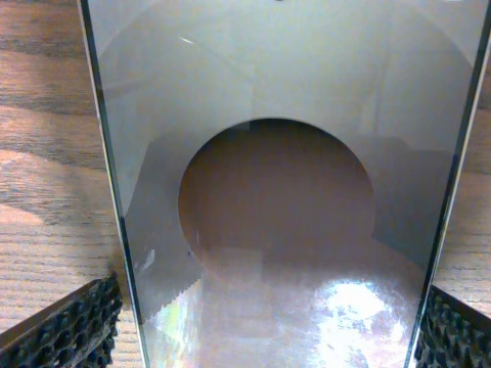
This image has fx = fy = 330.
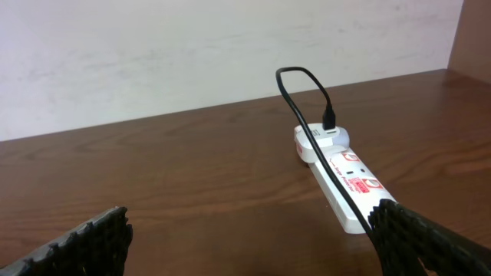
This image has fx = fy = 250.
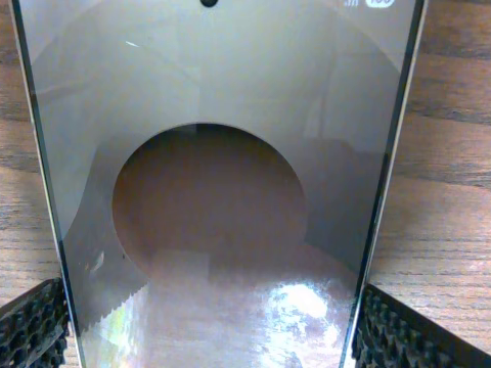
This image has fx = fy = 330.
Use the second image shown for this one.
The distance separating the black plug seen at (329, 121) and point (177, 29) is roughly 384 millimeters.
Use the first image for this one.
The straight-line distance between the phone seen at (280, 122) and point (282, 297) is 47 millimeters.
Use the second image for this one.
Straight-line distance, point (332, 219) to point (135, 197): 278 millimeters.
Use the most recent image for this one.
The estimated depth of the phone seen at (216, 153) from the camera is 77 millimeters.
